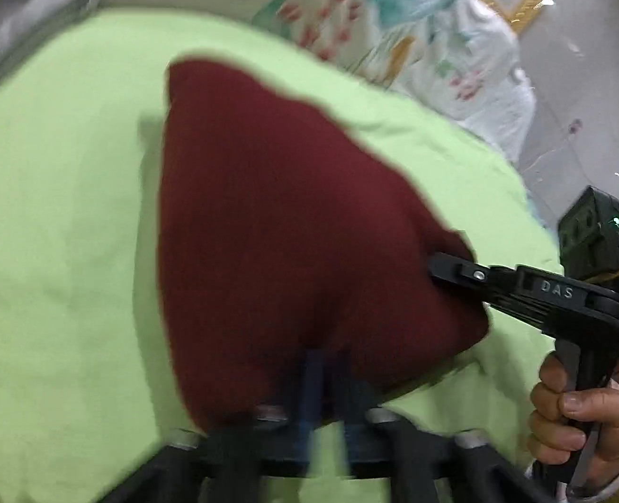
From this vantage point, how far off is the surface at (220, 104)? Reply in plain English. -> I'd estimate 17.1 cm.
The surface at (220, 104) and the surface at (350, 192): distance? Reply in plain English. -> Straight line: 10.4 cm.
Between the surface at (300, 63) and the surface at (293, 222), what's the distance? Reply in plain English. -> approx 46.4 cm
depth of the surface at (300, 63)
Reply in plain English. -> Approximately 46.3 cm.
